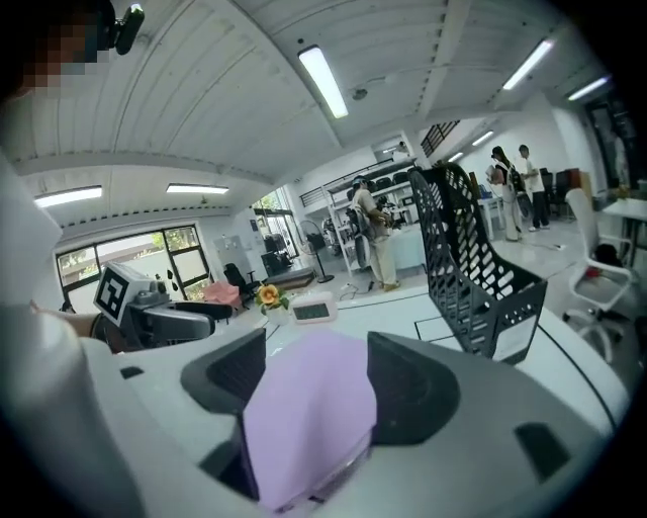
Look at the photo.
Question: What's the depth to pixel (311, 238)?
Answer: 368 centimetres

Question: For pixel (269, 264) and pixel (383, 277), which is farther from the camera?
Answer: pixel (269, 264)

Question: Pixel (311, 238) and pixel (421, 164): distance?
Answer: 284 centimetres

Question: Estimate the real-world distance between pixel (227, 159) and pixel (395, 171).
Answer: 326 centimetres

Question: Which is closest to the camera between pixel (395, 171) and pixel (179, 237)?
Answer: pixel (395, 171)

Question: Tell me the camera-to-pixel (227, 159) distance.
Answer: 222 centimetres

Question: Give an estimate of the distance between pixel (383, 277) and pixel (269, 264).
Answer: 398 centimetres

